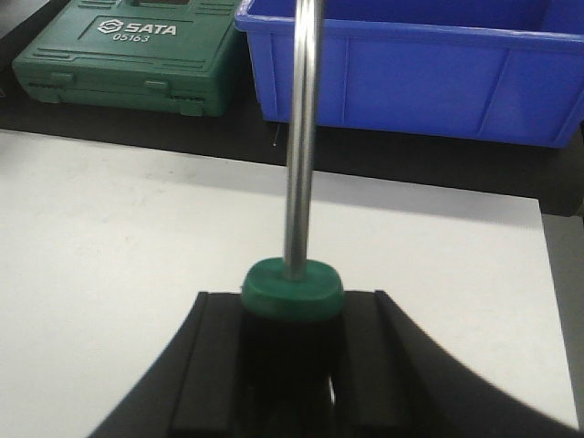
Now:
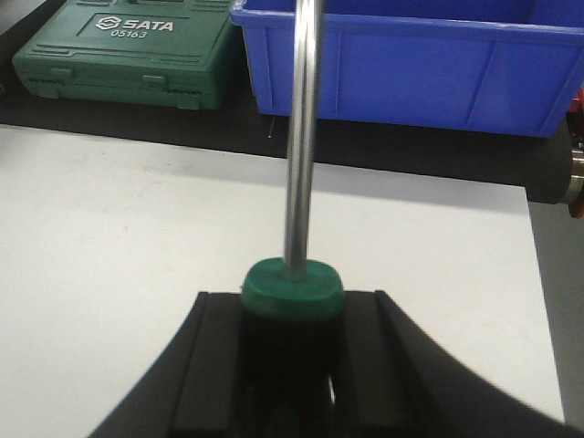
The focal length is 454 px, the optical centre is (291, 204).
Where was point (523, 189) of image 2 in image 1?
[536, 201]
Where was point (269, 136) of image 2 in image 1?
[274, 144]
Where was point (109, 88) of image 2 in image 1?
[111, 94]
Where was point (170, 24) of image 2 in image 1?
[173, 27]
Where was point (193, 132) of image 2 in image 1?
[196, 139]
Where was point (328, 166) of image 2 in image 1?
[335, 175]
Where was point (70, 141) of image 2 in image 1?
[71, 148]
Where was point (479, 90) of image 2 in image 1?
[491, 99]
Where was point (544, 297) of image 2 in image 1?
[558, 316]
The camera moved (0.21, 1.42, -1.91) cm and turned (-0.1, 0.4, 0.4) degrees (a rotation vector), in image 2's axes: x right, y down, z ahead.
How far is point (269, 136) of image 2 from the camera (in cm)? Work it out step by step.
Same point in image 1: (274, 144)
Lens distortion: small
With the camera's turn undone = (274, 144) rotated by (0.1, -0.4, -0.4) degrees = (270, 143)
Disparity in y = 143 - 136 = 7 px, too small to triangulate
Depth ~ 73.1 cm
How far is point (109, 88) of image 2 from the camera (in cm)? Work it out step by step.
Same point in image 1: (111, 94)
Lens distortion: small
With the camera's turn undone = (111, 94) rotated by (0.1, -0.4, -0.4) degrees = (106, 94)
Disparity in y = 94 - 88 = 6 px, too small to triangulate
Depth ~ 76.1 cm
